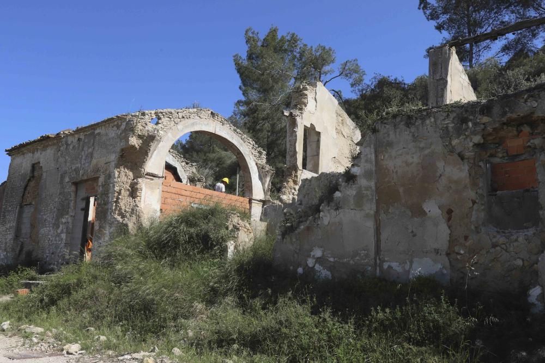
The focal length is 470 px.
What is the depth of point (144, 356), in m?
6.098
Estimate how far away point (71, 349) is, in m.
6.418
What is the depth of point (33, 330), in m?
7.547
